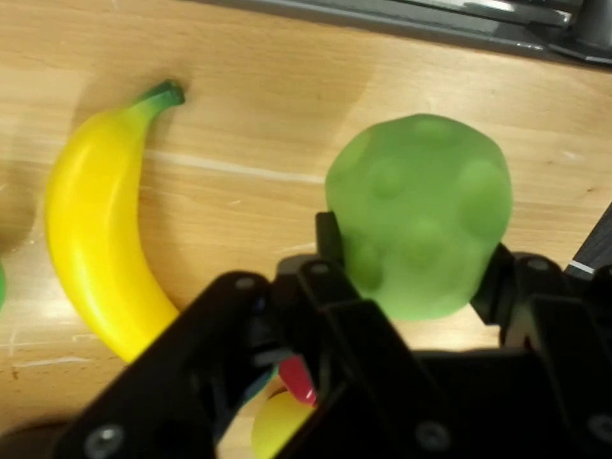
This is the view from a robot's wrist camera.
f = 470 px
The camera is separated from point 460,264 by 5.2 inches.
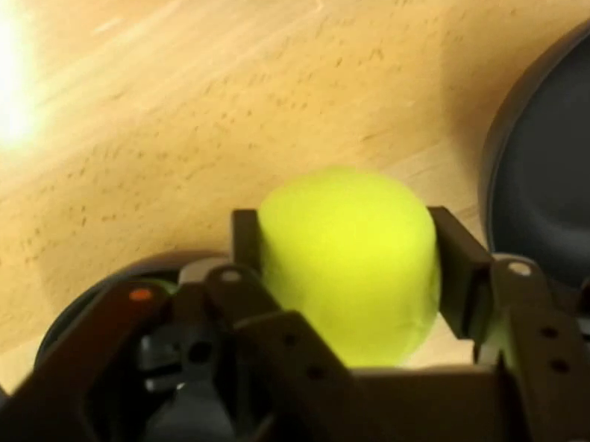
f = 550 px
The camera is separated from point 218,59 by 11.1 inches.
